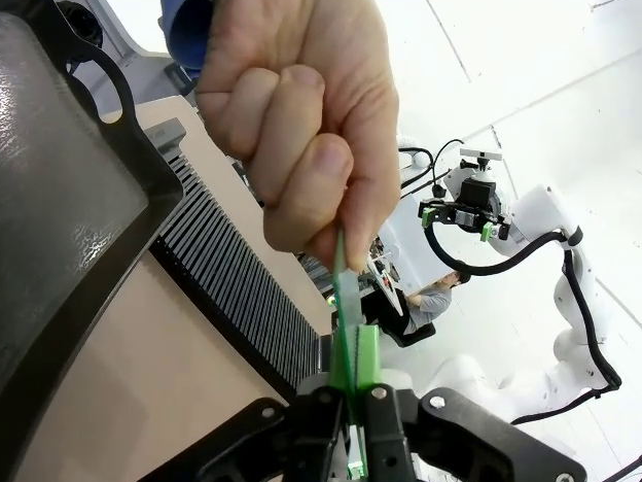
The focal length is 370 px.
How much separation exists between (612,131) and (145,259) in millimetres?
5528

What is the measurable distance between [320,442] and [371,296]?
9.170 ft

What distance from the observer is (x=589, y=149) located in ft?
12.920

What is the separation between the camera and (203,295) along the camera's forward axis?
1.362 ft

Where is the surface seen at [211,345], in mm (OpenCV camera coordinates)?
(-127, 121, 408)

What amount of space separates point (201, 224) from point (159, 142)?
12.2 centimetres

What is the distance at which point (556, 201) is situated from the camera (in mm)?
616

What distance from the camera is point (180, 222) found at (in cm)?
43.6

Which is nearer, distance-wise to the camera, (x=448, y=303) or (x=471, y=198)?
(x=471, y=198)

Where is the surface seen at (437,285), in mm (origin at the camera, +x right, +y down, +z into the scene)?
(971, 371, 2988)

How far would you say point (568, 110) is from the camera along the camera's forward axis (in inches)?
146.48

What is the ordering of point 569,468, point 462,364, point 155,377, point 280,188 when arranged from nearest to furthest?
point 569,468
point 280,188
point 155,377
point 462,364

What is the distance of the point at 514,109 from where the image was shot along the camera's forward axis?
3.805 metres

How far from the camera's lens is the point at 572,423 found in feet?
7.001

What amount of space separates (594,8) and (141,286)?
5.171m

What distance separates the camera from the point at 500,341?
3188 millimetres

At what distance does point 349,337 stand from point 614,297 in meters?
3.766

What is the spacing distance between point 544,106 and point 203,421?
477.2cm

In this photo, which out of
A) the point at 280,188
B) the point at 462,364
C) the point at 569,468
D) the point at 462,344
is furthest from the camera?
the point at 462,344

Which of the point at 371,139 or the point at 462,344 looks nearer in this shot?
the point at 371,139

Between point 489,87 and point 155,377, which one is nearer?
point 155,377

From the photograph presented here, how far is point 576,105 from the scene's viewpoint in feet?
12.040

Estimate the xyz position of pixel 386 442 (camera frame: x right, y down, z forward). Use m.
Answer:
(0.016, 0.049, 0.081)
